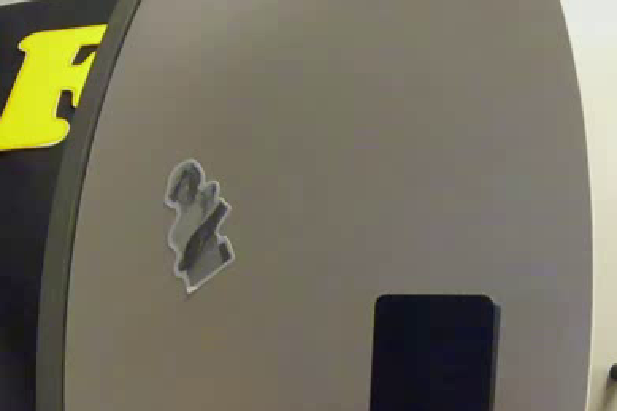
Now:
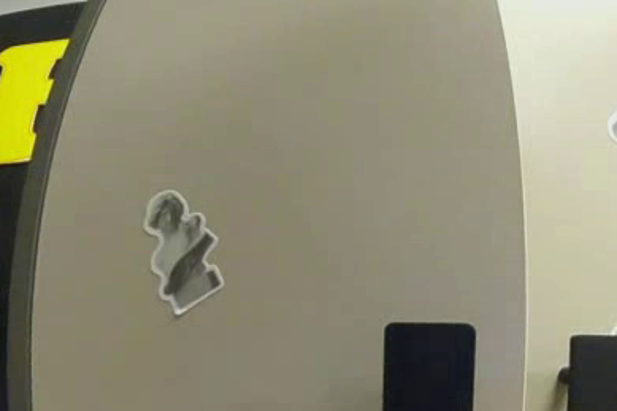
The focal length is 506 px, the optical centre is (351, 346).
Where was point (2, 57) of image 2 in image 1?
[25, 43]
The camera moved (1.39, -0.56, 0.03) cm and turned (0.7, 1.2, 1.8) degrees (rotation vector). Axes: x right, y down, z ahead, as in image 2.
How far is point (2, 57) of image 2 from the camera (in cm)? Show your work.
Same point in image 1: (25, 43)
Lens distortion: too large to triangulate
Depth by eye ~ 63.8 cm
